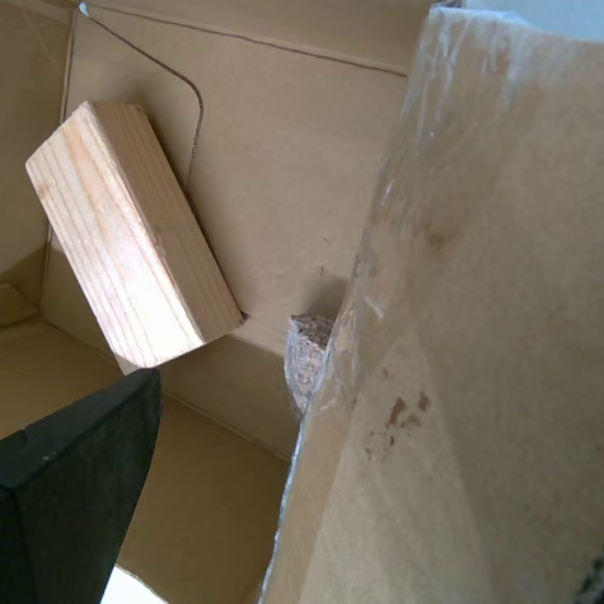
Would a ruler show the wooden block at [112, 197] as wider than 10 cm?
nope
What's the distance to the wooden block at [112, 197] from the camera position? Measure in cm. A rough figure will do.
around 23 cm
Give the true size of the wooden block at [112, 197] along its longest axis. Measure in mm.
around 123 mm
